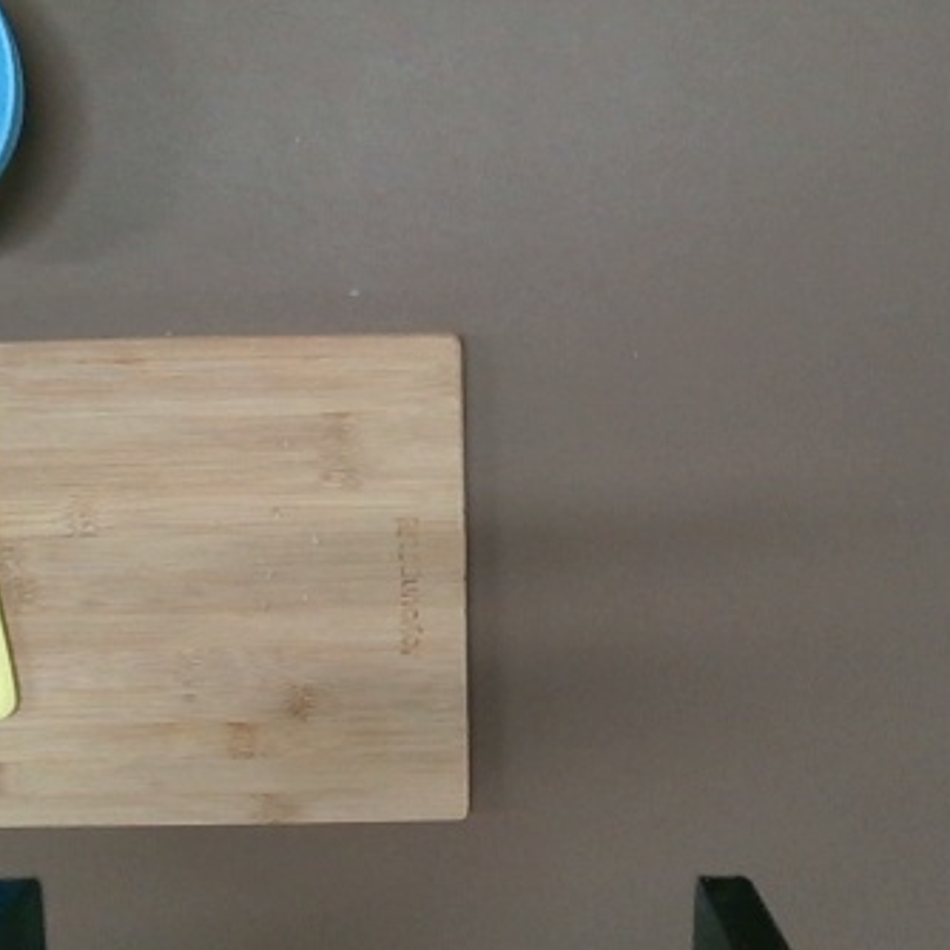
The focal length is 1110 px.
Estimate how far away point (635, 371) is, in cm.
52.1
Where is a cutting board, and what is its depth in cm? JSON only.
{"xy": [206, 590], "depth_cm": 52.6}
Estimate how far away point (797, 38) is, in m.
0.495
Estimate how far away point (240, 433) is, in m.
0.513
